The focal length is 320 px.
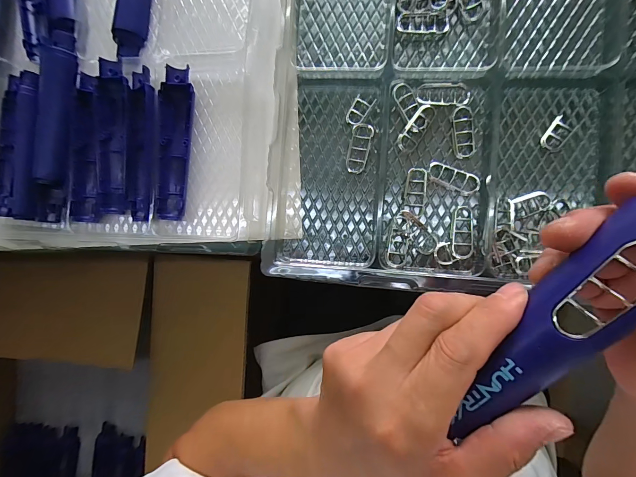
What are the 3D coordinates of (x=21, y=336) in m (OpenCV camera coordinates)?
(-0.787, 0.262, 0.839)

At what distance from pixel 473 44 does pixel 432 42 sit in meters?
0.041

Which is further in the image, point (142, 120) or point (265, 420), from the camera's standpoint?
point (142, 120)

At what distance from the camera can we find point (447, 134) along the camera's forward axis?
12.98 inches

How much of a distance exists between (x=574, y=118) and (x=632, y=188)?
8.97 inches

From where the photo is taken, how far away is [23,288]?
0.773 meters

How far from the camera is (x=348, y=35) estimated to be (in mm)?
347

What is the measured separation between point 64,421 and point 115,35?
2.309 feet

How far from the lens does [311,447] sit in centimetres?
20.4

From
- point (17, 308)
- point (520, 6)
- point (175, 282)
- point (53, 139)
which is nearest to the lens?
point (520, 6)

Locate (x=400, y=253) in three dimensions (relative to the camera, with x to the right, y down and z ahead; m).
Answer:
(0.086, 0.015, 0.329)

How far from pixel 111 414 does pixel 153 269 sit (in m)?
0.338

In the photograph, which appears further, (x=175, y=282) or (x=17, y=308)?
(x=17, y=308)

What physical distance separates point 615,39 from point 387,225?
282mm

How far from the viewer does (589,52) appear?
31.1 centimetres

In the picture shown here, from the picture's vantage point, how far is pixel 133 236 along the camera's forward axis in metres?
0.379

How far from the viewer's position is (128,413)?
60.6cm

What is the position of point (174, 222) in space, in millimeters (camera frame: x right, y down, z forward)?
(-166, -18, 366)

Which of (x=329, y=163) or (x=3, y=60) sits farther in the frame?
(x=3, y=60)

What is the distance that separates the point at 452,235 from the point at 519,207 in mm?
71

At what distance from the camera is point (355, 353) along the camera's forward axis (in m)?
0.180

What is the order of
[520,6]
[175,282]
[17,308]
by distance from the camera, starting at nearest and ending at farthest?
[520,6]
[175,282]
[17,308]

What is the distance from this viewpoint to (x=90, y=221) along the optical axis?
14.90 inches
